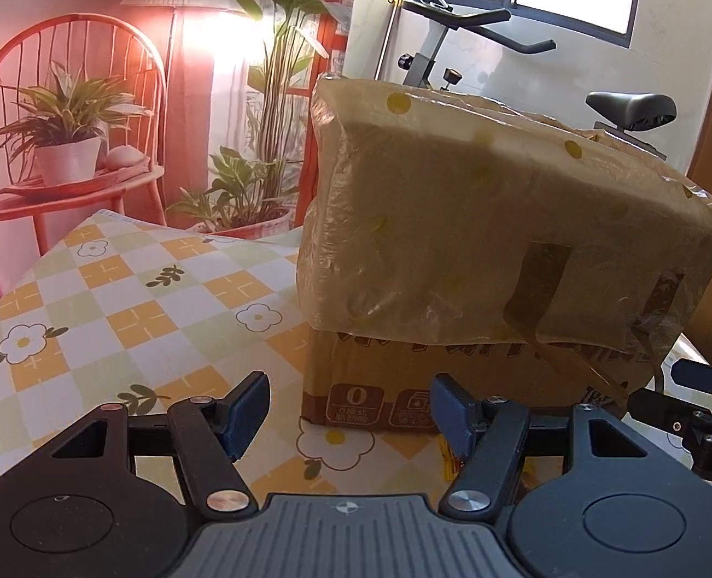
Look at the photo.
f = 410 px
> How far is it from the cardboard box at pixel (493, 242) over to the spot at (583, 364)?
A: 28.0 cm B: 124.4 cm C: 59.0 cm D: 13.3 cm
D: 13.3 cm
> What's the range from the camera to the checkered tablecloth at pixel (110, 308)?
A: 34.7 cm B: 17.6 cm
A: 34.7 cm
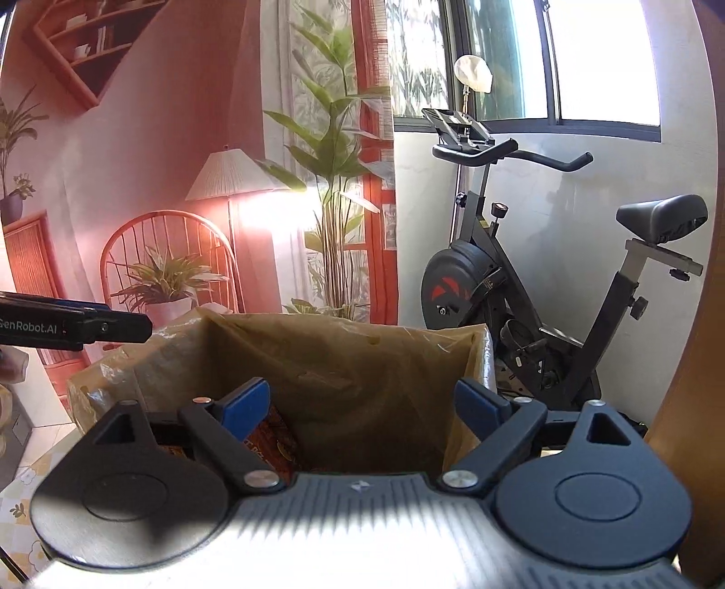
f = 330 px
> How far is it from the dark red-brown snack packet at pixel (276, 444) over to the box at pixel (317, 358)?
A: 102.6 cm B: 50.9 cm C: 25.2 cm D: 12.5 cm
D: 12.5 cm
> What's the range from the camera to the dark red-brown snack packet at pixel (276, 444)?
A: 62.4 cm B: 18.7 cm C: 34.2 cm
C: 34.2 cm
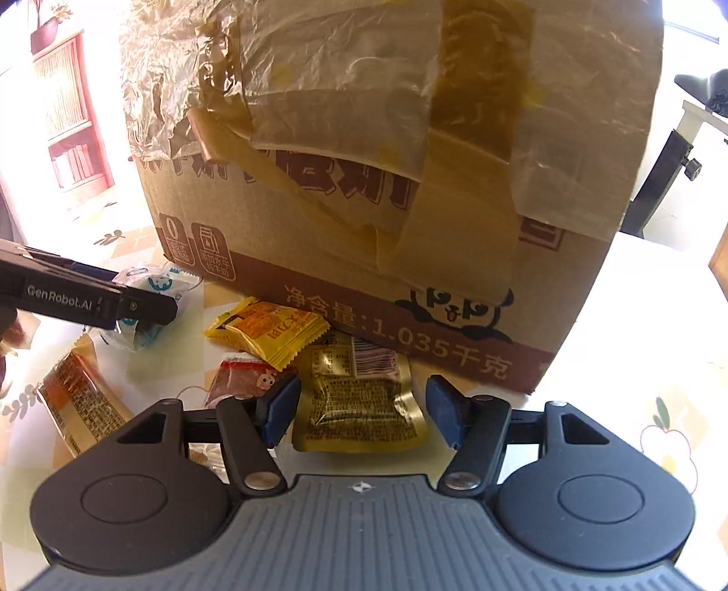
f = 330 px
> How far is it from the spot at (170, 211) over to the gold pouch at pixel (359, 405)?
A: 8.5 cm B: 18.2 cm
B: 18.2 cm
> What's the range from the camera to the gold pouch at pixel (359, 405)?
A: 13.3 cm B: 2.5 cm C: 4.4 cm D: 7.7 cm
A: 13.3 cm
